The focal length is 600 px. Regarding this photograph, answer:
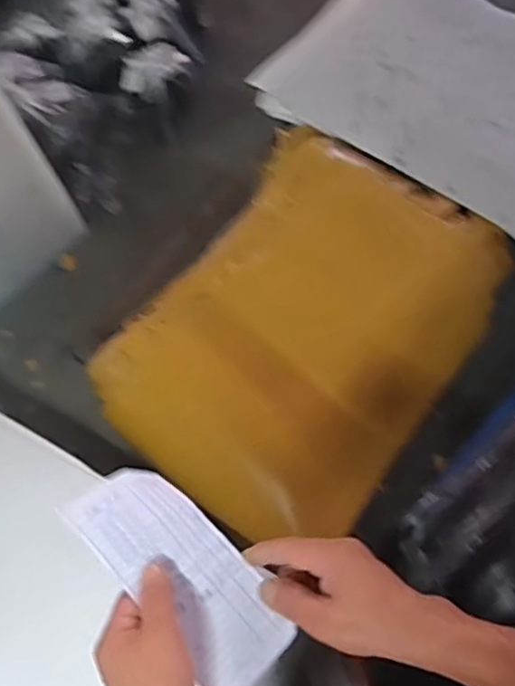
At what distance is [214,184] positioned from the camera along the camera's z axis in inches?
64.66

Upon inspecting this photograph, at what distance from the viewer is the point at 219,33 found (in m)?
2.160

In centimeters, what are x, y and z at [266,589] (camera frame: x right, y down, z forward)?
(0.8, 19.8, 48.4)

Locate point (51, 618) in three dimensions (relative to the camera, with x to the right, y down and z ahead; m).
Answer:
(-0.399, 0.536, 1.210)

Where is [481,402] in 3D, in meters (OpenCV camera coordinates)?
(0.578, 0.153, 1.506)

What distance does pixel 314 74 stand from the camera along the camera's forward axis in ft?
5.544

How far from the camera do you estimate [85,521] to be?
0.510 meters

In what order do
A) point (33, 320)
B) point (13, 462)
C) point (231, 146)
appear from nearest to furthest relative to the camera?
1. point (13, 462)
2. point (33, 320)
3. point (231, 146)

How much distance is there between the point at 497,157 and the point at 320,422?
2.653ft

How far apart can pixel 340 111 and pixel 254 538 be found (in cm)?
116.7

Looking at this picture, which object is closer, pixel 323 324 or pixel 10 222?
pixel 323 324

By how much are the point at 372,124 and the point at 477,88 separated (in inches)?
13.04

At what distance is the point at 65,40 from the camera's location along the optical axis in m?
1.823

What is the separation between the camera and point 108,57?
1781 mm

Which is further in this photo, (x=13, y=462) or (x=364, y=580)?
(x=13, y=462)

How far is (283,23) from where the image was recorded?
210.5cm

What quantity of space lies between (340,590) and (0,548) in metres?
0.973

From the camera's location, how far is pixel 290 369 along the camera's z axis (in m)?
1.330

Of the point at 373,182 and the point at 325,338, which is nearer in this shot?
the point at 325,338

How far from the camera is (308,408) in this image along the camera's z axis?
1339 mm

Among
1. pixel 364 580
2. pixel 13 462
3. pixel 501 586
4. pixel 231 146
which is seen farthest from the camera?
pixel 231 146

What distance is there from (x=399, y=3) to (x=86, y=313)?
1.351 metres

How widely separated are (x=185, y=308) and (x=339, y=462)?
0.506 m
